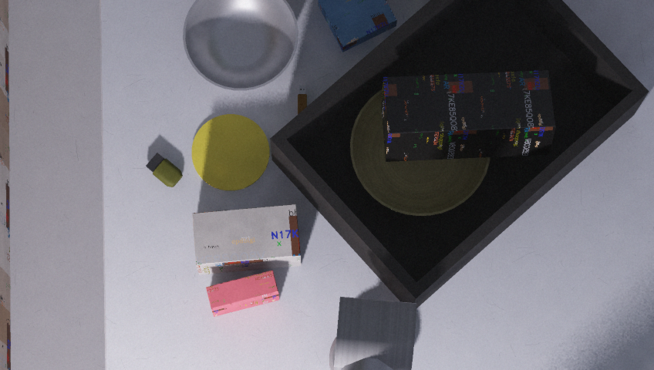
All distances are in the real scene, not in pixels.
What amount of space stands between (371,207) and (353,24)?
0.765ft

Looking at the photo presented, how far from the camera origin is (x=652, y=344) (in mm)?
2557

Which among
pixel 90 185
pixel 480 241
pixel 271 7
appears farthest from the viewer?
pixel 90 185

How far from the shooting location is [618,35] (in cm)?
263.8

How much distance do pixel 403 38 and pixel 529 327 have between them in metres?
0.390

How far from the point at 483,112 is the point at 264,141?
0.968 ft

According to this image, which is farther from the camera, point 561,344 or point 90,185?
point 90,185

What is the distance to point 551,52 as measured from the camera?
263.0 cm

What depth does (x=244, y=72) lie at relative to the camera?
8.596ft

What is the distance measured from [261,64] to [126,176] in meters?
0.222

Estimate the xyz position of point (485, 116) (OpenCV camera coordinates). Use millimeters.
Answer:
(189, -81, 2473)

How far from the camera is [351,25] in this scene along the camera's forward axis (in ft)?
8.566

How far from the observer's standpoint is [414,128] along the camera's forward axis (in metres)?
2.465

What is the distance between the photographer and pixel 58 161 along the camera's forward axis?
3.373 m

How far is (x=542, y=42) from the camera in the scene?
2.633 meters

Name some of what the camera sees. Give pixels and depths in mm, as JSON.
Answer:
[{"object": "bowl", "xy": [240, 41], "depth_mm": 2629}]

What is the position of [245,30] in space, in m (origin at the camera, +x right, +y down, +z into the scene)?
(-0.103, -0.196, 2.632)

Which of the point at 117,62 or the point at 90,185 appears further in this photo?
the point at 90,185
